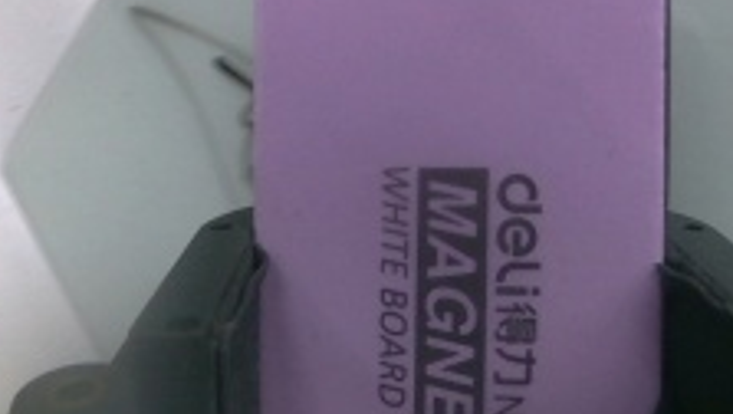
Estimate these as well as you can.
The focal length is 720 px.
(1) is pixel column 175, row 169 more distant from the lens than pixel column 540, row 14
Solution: Yes.
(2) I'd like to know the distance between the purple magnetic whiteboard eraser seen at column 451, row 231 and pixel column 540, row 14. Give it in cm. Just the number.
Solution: 2.5
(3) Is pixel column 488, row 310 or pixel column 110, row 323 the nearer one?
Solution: pixel column 488, row 310
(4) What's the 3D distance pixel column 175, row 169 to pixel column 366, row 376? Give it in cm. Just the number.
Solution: 9.4
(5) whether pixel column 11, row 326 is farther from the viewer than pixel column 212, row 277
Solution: Yes.
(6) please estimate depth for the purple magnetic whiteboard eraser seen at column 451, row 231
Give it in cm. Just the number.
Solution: 7.7
